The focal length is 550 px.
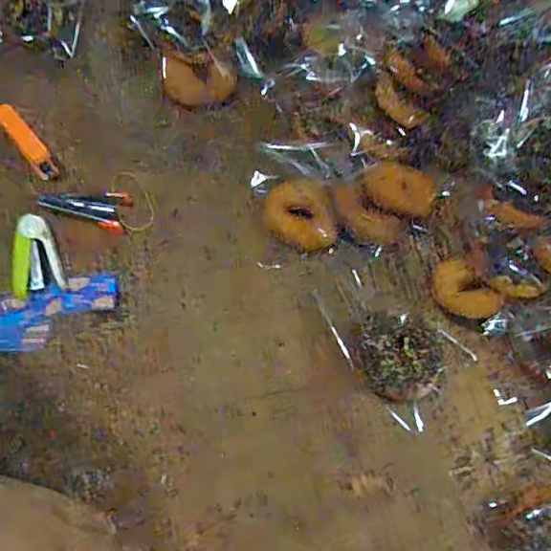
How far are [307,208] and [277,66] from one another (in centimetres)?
16.8

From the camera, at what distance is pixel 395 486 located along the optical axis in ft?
1.761

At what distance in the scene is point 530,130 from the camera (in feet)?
2.088

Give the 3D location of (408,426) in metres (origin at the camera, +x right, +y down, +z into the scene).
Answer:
(0.134, 0.152, 0.551)

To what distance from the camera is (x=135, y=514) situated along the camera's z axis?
50.4 cm

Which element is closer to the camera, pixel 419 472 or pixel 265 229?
pixel 419 472

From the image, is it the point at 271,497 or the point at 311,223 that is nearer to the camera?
the point at 271,497

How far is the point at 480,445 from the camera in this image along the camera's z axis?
1.815 ft

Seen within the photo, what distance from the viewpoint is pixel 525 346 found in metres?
0.568

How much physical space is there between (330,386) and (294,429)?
5.7cm

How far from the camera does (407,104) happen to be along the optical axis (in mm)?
631

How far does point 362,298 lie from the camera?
1.952 ft

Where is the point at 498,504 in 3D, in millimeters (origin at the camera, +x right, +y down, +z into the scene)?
(216, 222, 530)

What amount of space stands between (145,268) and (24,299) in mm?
129

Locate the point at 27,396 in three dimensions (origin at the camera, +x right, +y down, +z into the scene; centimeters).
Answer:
(-24.1, 11.7, 53.0)

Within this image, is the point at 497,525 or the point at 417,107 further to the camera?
the point at 417,107

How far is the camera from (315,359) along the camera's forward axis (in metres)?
0.574

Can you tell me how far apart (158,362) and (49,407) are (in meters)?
0.111

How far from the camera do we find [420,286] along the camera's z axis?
1.946 feet

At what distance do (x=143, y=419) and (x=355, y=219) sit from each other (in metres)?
0.313

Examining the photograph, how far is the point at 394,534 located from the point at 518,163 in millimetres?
424
